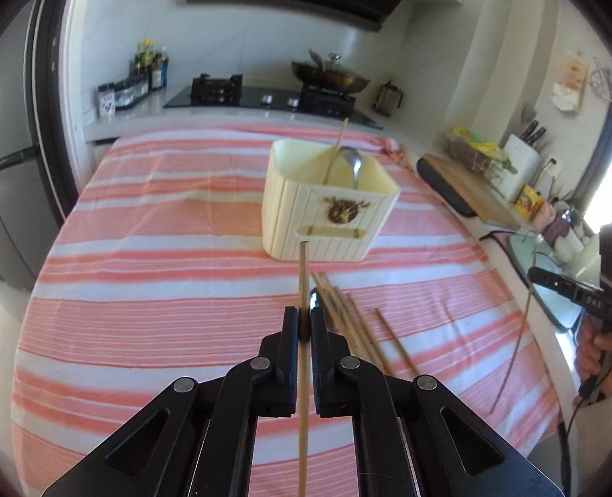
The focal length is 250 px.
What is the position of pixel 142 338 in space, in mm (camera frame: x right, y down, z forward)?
(-176, 96, 212)

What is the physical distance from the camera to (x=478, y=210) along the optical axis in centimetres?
48.9

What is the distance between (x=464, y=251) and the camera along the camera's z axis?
45.4cm

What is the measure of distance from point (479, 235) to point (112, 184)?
2.637 ft

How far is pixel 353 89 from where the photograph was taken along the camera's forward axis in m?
0.776

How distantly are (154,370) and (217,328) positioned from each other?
0.282 ft

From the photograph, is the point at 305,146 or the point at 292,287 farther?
the point at 305,146

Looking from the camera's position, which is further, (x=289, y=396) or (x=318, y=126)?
(x=318, y=126)

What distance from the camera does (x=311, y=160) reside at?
35.3 cm

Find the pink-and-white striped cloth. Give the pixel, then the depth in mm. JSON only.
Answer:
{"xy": [163, 286], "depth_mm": 261}

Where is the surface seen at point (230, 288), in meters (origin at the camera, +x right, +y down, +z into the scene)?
(-0.091, 0.048, 0.285)

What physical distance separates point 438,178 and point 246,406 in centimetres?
70.8

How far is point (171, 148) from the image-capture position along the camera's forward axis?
48.9 cm

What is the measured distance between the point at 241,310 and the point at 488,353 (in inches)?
15.06

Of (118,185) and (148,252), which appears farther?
(118,185)

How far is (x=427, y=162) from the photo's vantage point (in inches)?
25.21

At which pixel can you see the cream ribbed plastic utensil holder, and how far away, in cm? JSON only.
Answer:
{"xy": [323, 210], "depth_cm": 28.2}

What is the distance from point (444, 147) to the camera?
2.814 ft

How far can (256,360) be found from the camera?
0.078 metres

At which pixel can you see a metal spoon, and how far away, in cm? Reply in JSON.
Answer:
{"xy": [353, 162], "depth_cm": 35.2}
